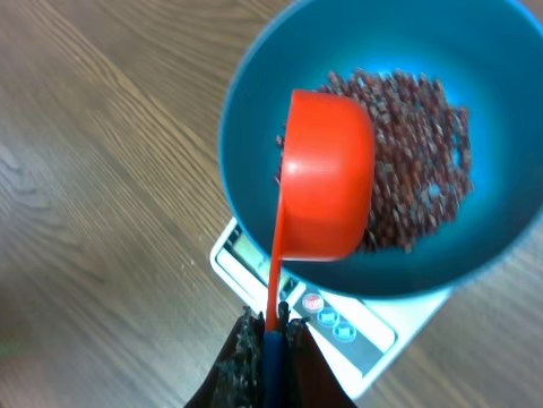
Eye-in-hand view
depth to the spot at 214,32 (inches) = 13.7
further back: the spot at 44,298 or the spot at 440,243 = spot at 44,298
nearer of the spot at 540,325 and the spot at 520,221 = spot at 520,221
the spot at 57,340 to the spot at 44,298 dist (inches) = 1.8
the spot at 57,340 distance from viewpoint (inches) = 14.6
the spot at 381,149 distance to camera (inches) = 8.7
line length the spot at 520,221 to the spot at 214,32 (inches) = 12.0
